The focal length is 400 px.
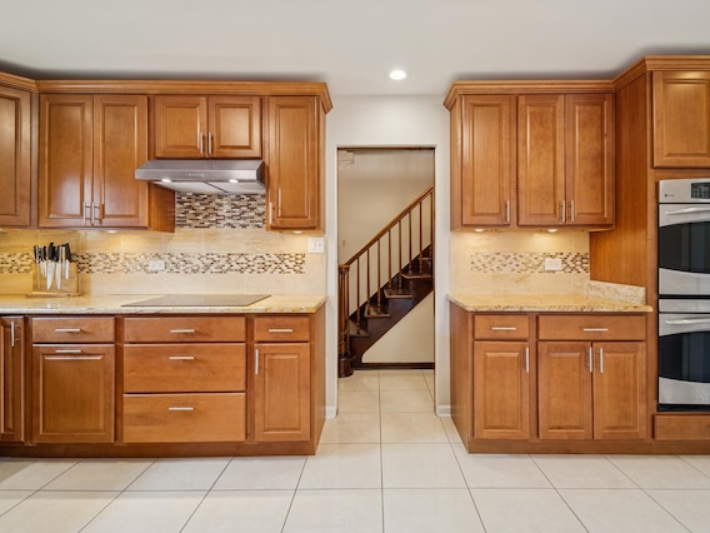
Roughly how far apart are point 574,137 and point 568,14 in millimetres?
862

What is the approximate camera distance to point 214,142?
2.73 m

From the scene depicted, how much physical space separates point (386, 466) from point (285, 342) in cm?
94

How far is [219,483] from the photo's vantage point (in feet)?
7.27

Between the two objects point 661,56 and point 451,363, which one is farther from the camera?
point 451,363

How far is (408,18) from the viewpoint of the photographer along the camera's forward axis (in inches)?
84.2

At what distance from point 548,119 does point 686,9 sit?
85 centimetres

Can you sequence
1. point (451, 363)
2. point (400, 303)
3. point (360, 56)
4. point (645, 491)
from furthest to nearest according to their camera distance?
point (400, 303), point (451, 363), point (360, 56), point (645, 491)

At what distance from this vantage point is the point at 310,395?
2456 millimetres

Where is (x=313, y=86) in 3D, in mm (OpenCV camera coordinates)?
(-282, -1210, 2720)

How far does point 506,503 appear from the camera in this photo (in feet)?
6.63

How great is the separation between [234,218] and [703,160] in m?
3.10

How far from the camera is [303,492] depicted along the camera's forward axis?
6.97ft

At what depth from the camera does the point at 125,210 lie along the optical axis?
8.96 feet

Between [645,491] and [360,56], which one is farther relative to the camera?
[360,56]

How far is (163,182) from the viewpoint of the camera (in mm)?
2609

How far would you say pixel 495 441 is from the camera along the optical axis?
2.51 m

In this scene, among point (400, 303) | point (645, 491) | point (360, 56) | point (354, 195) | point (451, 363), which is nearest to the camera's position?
point (645, 491)

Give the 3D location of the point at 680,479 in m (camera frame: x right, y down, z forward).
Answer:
(1.79, 1.17, 2.22)

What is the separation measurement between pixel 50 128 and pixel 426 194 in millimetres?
3575

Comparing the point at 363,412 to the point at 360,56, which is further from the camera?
the point at 363,412

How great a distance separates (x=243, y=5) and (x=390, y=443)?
8.84 feet

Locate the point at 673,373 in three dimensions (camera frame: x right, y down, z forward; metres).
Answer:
(1.92, 0.64, 2.44)
